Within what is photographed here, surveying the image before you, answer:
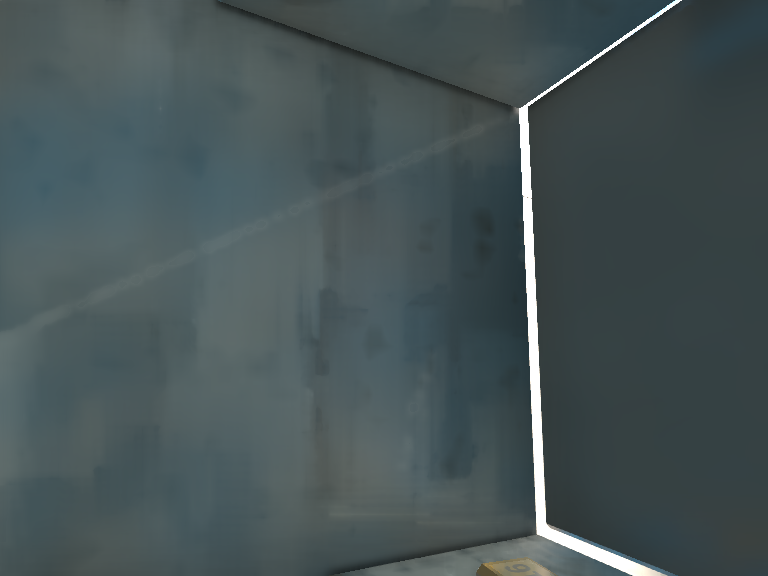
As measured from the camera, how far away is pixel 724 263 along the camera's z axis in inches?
9.22

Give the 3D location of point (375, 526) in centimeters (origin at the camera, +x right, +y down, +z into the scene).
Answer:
(-0.5, 14.1, 26.8)

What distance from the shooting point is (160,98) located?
9.84 inches

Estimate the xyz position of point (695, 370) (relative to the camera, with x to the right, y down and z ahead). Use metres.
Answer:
(0.166, 0.044, 0.242)

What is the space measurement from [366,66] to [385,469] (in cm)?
26.9

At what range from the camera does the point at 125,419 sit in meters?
0.220

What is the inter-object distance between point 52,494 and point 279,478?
10.2 centimetres

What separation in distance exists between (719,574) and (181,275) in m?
0.311

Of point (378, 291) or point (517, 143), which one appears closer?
point (378, 291)

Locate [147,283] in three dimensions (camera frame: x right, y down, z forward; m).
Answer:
(-0.122, -0.002, 0.233)

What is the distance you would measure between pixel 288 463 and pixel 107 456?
3.46 inches

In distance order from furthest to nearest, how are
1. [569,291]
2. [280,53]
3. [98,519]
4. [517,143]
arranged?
[517,143] > [569,291] > [280,53] > [98,519]

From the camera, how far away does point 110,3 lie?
0.806 feet

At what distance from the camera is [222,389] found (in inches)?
9.51

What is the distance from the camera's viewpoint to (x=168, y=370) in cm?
23.1

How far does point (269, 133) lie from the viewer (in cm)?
27.6

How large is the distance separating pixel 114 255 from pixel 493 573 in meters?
0.249

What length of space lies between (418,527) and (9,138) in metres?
0.304

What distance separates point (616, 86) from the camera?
30.2 cm

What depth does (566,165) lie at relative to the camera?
1.096 ft

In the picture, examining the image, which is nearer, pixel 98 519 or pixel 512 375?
pixel 98 519

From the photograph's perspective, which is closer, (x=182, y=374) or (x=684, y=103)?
(x=182, y=374)

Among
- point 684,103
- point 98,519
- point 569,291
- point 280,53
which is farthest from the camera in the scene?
point 569,291
